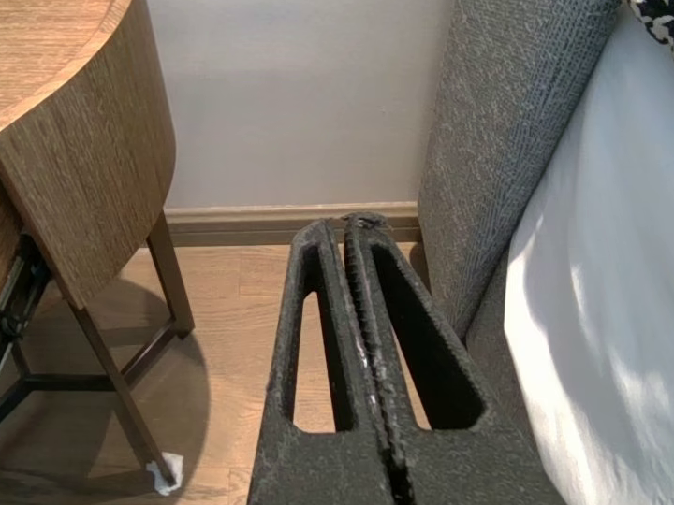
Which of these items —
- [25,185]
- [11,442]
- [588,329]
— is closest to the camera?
[25,185]

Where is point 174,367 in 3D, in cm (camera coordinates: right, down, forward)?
(-27.7, 19.5, 100.9)

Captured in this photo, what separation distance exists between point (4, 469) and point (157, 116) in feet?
2.428

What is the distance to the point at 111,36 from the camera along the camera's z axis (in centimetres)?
31.1

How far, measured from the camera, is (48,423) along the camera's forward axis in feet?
2.996

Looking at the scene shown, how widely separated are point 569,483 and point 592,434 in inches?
2.03

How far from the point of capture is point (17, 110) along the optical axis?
0.908 feet

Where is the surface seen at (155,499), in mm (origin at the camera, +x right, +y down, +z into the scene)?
(-265, 362, 863)

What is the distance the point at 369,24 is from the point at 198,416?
0.636 metres

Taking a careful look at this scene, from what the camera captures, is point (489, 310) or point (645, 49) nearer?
point (645, 49)

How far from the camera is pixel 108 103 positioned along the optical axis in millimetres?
326

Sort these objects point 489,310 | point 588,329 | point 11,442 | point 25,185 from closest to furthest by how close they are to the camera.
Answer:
1. point 25,185
2. point 588,329
3. point 489,310
4. point 11,442

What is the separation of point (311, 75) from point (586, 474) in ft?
1.660

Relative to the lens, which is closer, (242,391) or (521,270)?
(521,270)

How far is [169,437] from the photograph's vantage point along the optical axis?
0.923 meters

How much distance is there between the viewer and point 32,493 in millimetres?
846

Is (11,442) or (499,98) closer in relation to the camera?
(499,98)

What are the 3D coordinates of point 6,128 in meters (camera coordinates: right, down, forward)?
(-0.159, -0.060, 0.272)

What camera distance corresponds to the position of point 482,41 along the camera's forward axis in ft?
1.645

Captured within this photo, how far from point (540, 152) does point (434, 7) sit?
297 mm

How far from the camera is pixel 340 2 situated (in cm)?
65.3

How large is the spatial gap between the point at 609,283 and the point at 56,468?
81.5 centimetres

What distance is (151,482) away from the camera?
2.874 feet
